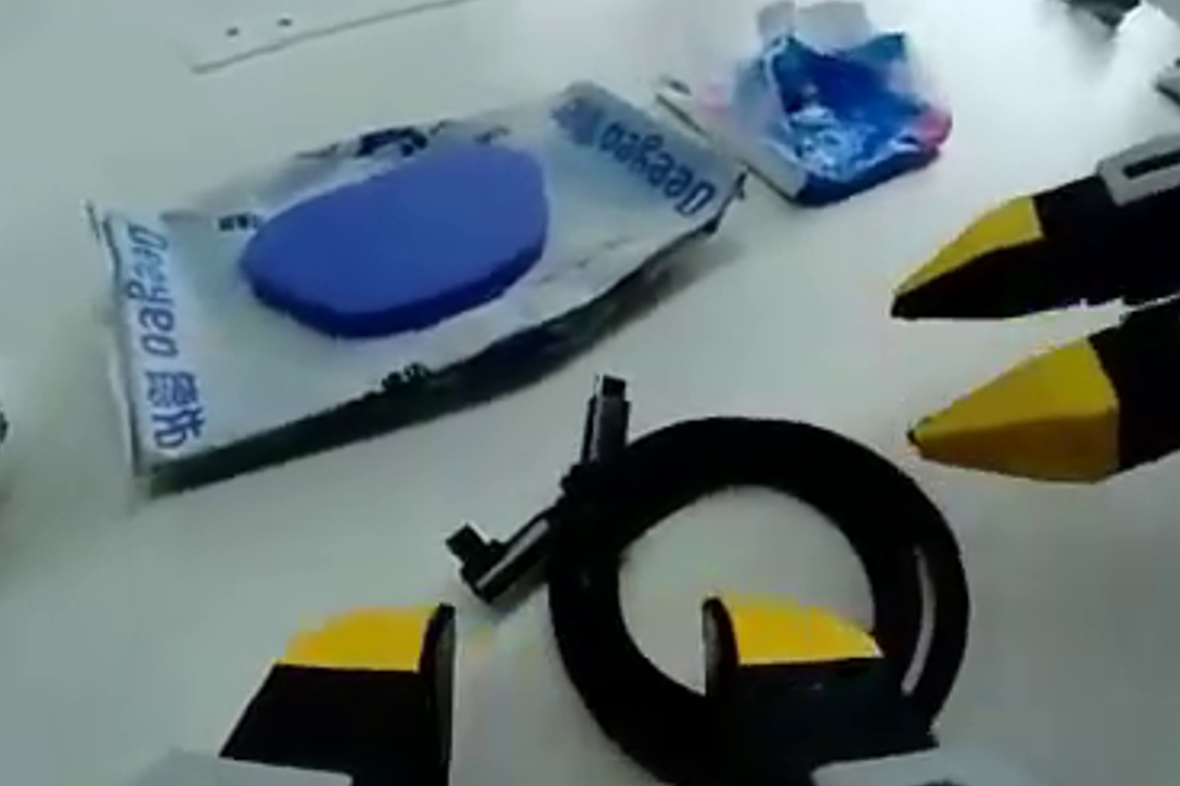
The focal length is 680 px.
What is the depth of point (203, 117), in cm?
29.4
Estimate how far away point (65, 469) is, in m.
0.165
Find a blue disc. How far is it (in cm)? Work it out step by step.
Location: (421, 242)
Edge pixels: (265, 303), (543, 193)
Span in the image = √((543 − 265)² + (303 − 193)²) = 299 px
Actual span ≈ 10.2 cm
Distance = focal length × actual span ÷ span in the image = 680 × 10.2 ÷ 299 = 23.2 cm
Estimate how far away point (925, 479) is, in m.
0.182
